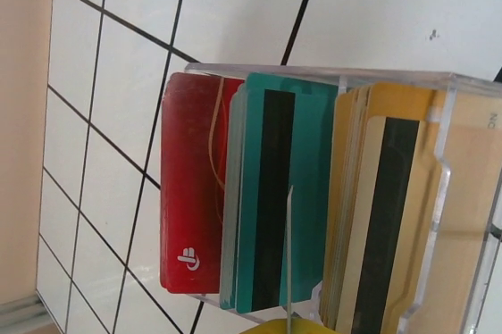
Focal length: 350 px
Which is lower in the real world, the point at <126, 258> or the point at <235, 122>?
point at <126, 258>
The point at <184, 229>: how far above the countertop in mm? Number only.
70
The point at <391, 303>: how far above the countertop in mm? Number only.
41
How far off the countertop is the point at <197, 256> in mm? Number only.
66
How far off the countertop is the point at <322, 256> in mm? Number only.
49
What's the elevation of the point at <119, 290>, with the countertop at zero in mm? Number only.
0
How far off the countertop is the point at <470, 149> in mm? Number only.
24
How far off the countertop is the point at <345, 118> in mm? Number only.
53
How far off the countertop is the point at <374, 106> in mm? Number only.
51
